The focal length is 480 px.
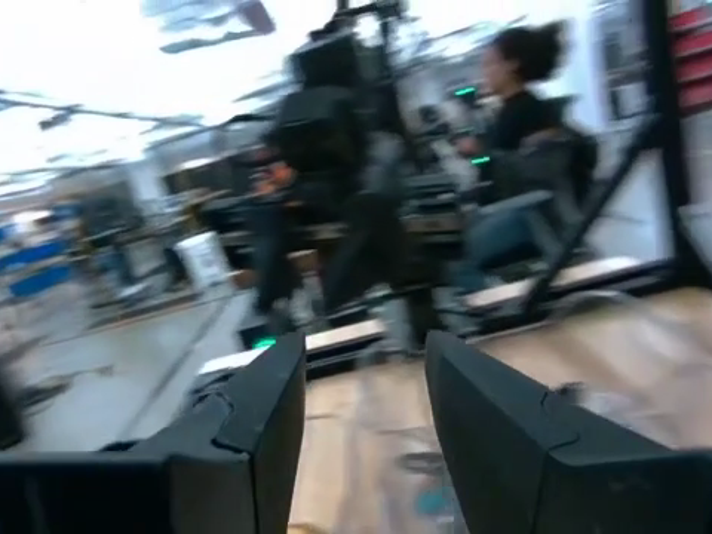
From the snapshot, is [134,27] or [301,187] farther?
[134,27]

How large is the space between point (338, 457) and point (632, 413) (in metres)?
0.294

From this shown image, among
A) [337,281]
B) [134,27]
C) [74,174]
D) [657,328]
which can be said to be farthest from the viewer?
[74,174]

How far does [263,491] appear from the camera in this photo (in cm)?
6.4

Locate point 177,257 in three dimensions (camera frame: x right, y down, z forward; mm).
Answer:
(-2047, -112, 5373)

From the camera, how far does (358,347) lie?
75.5cm

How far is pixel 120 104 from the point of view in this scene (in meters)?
4.707

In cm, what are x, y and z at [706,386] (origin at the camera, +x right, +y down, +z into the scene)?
(33.7, 11.5, 47.9)

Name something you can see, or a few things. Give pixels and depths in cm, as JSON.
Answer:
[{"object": "table", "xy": [694, 364], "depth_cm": 51.7}]

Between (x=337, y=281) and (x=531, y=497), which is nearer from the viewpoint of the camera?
(x=531, y=497)

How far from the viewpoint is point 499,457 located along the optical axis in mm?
74

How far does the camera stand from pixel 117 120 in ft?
16.054

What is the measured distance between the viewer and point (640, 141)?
64.8 centimetres

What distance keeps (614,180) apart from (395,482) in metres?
0.487

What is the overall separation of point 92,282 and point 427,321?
214.58 inches

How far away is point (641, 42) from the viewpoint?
62.0cm

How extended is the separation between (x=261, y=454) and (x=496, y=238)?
186.0cm

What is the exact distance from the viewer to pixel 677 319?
0.613m
